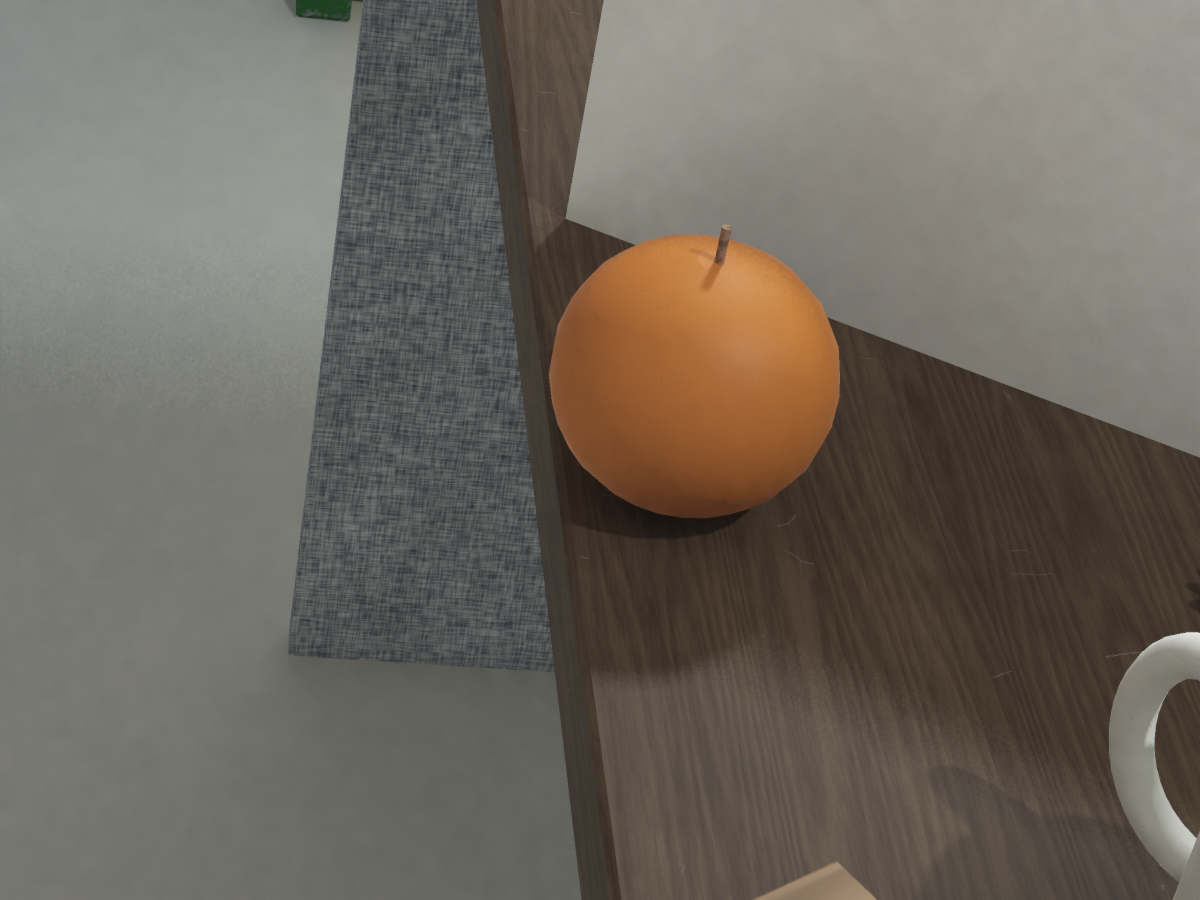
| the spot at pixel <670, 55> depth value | 756 millimeters |
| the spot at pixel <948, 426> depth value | 737 millimeters |
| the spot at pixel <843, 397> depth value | 741 millimeters |
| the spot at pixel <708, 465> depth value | 645 millimeters |
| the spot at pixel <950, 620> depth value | 664 millimeters |
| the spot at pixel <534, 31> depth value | 899 millimeters |
